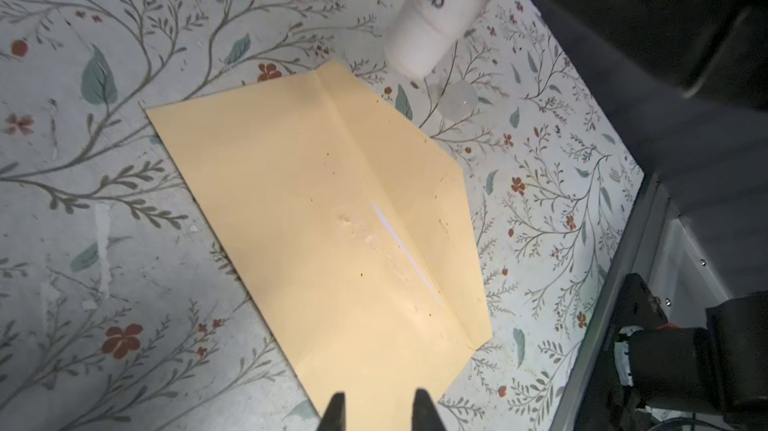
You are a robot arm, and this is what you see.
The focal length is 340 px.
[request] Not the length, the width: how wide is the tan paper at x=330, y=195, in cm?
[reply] About 15.5 centimeters across.
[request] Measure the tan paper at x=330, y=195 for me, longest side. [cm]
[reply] Maybe 21.8 centimeters.
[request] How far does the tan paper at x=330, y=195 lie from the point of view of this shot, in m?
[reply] Estimated at 0.213 meters.
